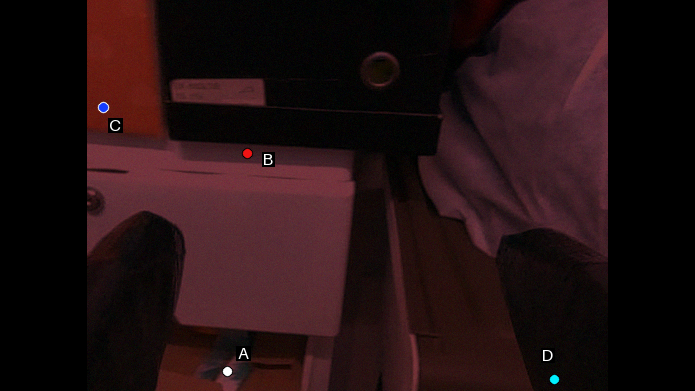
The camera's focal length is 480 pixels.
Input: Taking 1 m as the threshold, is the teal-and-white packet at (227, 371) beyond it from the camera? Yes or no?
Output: No
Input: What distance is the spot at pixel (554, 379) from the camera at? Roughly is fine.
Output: 0.08 m
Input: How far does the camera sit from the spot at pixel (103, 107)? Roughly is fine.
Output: 0.36 m
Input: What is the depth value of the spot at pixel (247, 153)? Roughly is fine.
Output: 0.38 m
